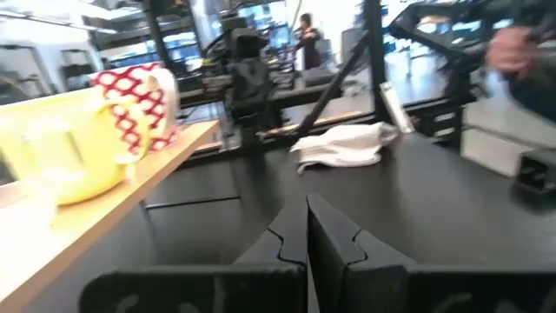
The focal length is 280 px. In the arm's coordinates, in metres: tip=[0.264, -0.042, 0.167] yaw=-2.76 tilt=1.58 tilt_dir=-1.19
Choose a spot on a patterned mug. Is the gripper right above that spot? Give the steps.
Patterned mug: pixel (143, 82)
Spot straight below the gripper: below the image
Offset right in the image: about -0.163 m
Offset up in the image: about 0.243 m
Image right, in the arm's axes = (cos(yaw), sin(yaw)) = (cos(-2.76), sin(-2.76)) = (-0.928, -0.372)
Image up, in the arm's axes = (-sin(yaw), cos(yaw)) = (0.372, -0.928)
Move = offset right * image right + offset up * image up = -0.163 * (-0.928, -0.372) + 0.243 * (0.372, -0.928) = (0.242, -0.165) m
New position = tip + move = (0.264, -0.042) + (0.242, -0.165) = (0.506, -0.207) m
Distance to move = sqrt(0.242^2 + (-0.165)^2) = 0.293 m
Lined up (within 0.02 m)? 0.293 >= 0.02, so no
